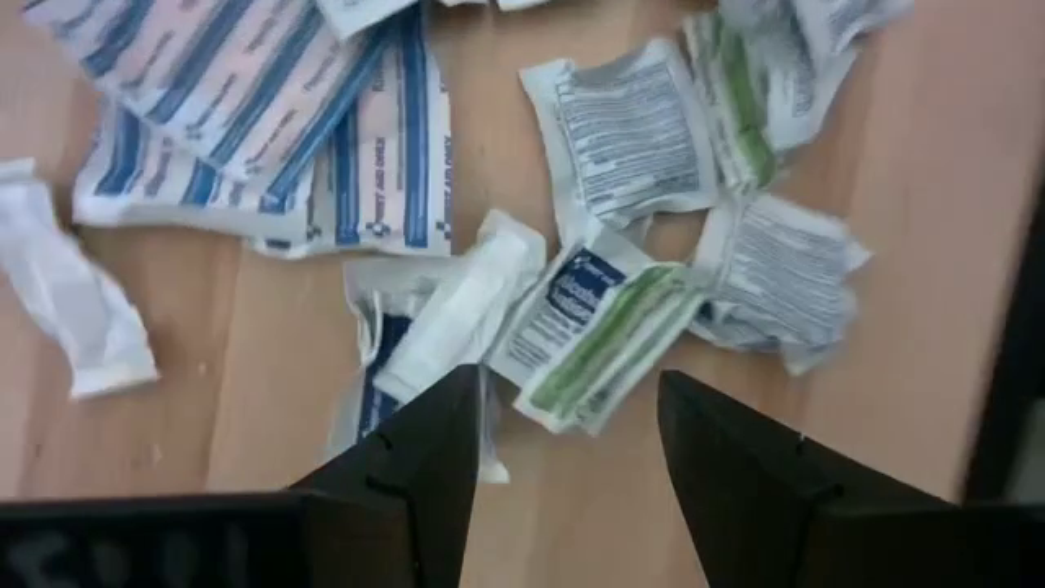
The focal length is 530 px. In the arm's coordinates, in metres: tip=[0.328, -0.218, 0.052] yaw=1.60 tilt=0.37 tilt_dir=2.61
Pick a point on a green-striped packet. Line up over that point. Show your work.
Green-striped packet: at (596, 327)
Where the gripper would land: (542, 367)
Error right in the picture ~ 0.015 m
Error up in the picture ~ 0.011 m
Picture right, in the arm's axes = (cos(yaw), sin(yaw)) = (cos(1.60), sin(1.60)) = (-0.029, 1.000)
Picture up, in the arm's axes = (-sin(yaw), cos(yaw)) = (-1.000, -0.029)
Move = error right * picture right + error up * picture up = 0.015 * (-0.029, 1.000) + 0.011 * (-1.000, -0.029) = (-0.011, 0.015) m
Goal = tip + move = (0.328, -0.218) + (-0.011, 0.015) = (0.317, -0.203) m
Length of the move = sqrt((-0.011)**2 + 0.015**2) = 0.019 m
Already lined up (within 0.02 m)? 0.019 < 0.02, so yes
